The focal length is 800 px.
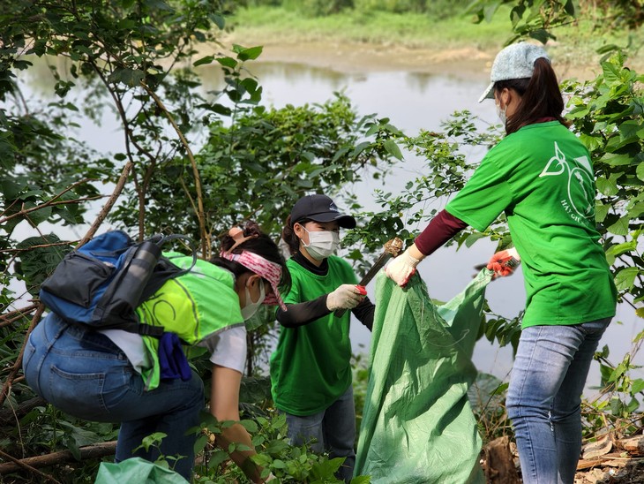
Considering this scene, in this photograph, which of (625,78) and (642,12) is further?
(642,12)

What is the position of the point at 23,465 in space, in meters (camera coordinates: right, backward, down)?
(-0.96, -2.55, 0.71)

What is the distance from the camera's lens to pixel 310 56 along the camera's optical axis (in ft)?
47.8

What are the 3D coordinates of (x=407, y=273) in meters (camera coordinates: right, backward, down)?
(0.27, -2.53, 0.10)

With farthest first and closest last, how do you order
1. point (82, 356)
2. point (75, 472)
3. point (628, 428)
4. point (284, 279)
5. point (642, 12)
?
1. point (642, 12)
2. point (628, 428)
3. point (75, 472)
4. point (284, 279)
5. point (82, 356)

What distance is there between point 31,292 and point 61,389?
1.13 metres

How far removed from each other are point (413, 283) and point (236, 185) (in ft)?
6.54

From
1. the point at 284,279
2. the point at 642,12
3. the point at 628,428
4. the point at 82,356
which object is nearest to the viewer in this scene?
the point at 82,356

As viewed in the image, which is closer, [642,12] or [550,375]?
[550,375]

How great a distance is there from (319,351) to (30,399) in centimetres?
107

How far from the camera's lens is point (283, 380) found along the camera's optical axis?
116 inches

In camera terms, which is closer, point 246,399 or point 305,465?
point 305,465

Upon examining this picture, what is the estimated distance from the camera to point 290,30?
1695 cm

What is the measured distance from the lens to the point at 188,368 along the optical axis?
211 centimetres

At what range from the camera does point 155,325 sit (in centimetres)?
202

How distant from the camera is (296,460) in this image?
2195 mm

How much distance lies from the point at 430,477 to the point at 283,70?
11.6m

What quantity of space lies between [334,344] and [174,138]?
81.8 inches

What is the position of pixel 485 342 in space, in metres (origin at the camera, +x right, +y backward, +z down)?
(1.37, -6.66, 0.84)

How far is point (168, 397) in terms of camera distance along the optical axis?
2143 mm

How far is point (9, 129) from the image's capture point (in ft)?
12.3

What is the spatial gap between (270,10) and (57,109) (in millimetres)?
12681

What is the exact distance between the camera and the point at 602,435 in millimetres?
3359
